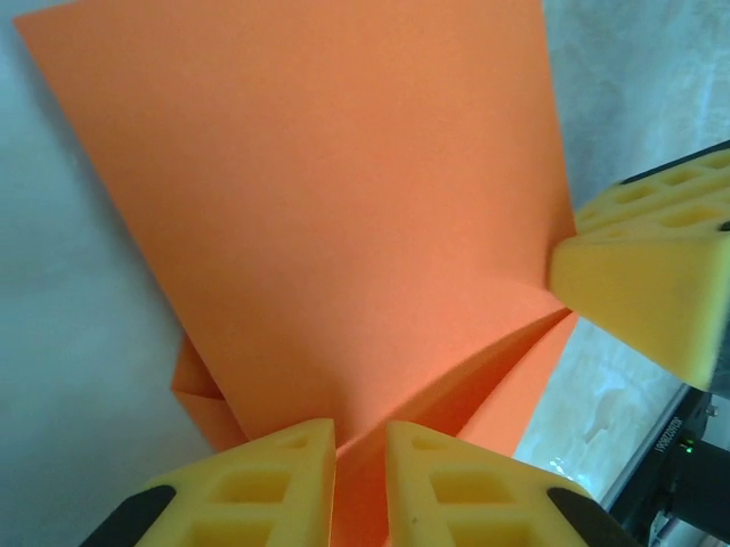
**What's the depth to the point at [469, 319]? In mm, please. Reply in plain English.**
Roughly 111 mm from the viewpoint.

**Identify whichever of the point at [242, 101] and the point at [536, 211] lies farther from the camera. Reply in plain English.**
The point at [536, 211].

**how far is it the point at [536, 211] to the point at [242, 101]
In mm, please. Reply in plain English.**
roughly 78 mm

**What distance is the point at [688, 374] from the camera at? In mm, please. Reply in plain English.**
About 88 mm from the camera.

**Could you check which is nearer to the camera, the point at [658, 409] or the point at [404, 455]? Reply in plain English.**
It's the point at [404, 455].

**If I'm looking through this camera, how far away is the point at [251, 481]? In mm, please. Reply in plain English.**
Depth: 71 mm.

